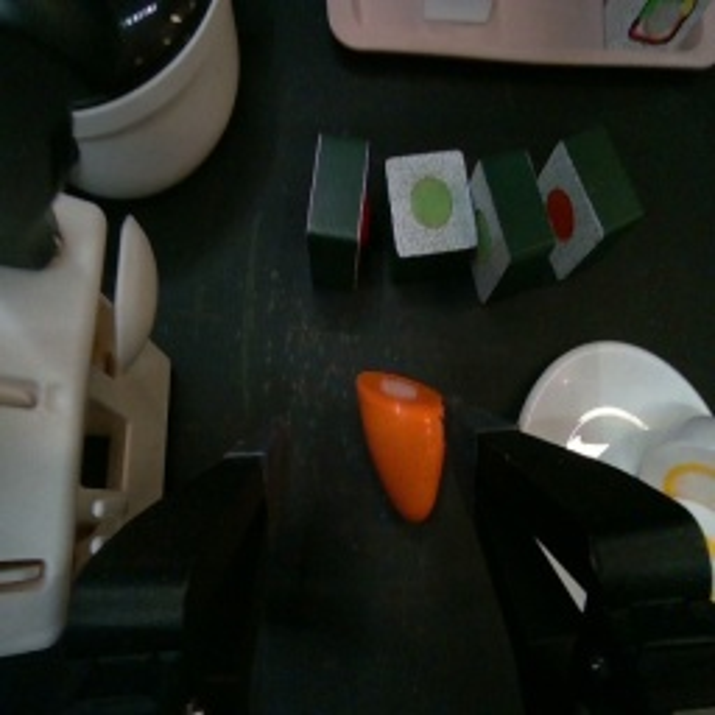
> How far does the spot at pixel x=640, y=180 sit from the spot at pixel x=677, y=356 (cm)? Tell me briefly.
It's about 7.8 cm.
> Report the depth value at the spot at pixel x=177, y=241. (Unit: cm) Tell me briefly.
Approximately 22.4 cm.
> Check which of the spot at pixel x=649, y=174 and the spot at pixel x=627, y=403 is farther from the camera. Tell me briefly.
The spot at pixel x=649, y=174 is the farther one.
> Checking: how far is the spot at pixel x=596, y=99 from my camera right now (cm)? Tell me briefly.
About 25.5 cm from the camera.
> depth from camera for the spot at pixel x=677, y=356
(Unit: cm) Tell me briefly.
About 22.3 cm from the camera.
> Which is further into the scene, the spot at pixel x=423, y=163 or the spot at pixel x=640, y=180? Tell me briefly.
The spot at pixel x=640, y=180, by depth.
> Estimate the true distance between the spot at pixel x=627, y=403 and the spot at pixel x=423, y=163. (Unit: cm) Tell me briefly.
About 13.2 cm, straight-line.
